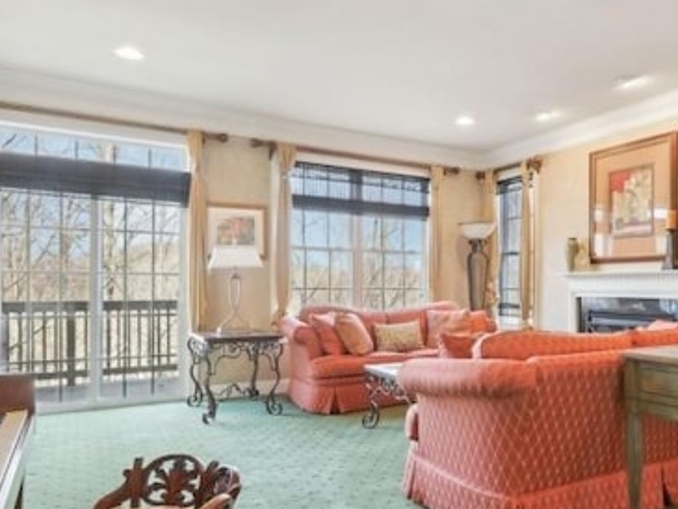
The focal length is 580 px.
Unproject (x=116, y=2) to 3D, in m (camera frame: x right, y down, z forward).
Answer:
(-1.32, -1.52, 3.92)

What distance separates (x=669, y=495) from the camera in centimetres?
264

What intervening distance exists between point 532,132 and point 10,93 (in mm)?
4974

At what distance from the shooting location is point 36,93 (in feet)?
17.9

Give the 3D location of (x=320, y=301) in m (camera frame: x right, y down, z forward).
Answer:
(-0.18, 0.55, 6.70)

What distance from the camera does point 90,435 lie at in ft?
15.2

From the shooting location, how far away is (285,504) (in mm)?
3007

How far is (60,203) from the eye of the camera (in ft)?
19.0

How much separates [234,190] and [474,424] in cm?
429

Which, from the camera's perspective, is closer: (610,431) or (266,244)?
(610,431)

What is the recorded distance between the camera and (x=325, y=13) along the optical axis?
3.85 meters

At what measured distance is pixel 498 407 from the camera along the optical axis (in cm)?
237

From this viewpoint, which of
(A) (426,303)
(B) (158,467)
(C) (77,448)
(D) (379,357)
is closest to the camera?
(B) (158,467)

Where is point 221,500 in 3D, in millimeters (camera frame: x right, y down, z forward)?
(-254, 551, 1316)

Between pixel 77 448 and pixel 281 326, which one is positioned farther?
pixel 281 326

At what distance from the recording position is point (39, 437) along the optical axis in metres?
4.60

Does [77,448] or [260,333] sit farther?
[260,333]

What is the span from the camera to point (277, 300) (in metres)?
6.24

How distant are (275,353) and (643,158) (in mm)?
4085

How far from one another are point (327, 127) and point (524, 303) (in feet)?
9.81

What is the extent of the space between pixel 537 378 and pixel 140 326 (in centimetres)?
459

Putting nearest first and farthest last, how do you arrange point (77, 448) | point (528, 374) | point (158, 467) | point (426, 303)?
point (158, 467), point (528, 374), point (77, 448), point (426, 303)

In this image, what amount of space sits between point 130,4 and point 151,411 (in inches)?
131
